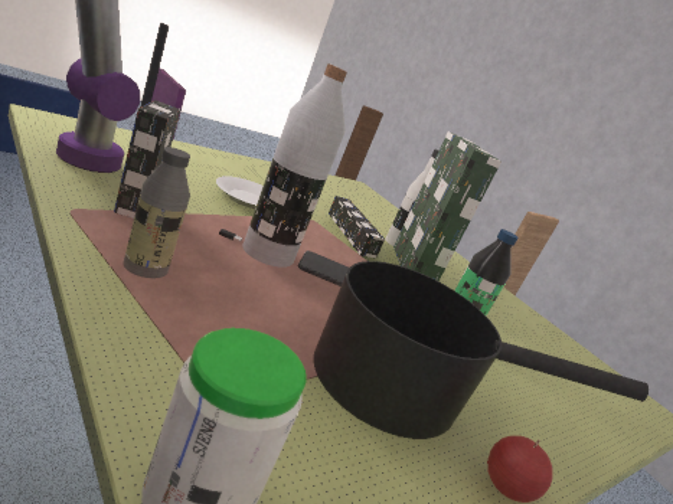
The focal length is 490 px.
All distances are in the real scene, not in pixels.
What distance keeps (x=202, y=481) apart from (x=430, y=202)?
743mm

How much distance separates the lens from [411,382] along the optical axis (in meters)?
0.50

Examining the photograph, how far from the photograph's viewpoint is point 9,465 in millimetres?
1228

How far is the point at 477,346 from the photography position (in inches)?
24.11

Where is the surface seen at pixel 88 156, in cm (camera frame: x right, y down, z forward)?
(-40.6, -15.7, 83.5)

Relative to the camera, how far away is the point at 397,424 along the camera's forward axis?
52.0 cm

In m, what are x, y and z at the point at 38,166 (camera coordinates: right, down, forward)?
(-0.462, -0.133, 0.792)

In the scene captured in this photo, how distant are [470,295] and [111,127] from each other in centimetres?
66.1

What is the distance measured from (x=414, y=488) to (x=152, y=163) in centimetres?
55.1

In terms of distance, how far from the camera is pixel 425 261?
913mm

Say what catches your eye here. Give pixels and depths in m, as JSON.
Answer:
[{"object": "bottle", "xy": [297, 172], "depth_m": 0.724}, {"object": "jar", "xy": [222, 435], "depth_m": 0.303}, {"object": "box", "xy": [144, 151], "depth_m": 0.711}]

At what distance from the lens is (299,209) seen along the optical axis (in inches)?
29.55

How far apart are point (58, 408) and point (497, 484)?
4.410 feet

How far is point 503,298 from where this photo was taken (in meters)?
1.08

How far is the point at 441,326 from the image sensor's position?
667 mm
